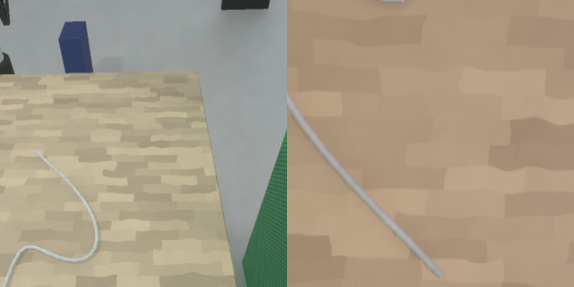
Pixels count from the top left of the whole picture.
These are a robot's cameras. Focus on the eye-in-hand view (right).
Question: Report the depth value at pixel (494, 272). I need it in inches.
Answer: 15.4

Question: What's the camera's distance to pixel (454, 266) in inches?
Answer: 15.3

Question: 20 in — is pixel (356, 235) closer than that to the camera? Yes or no?
Answer: yes

Question: What's the depth of pixel (527, 206) in this frame in inches?
Answer: 15.4

Question: Roughly how far is pixel (527, 206) from pixel (356, 235) in the actual scene in inches?
Answer: 4.9

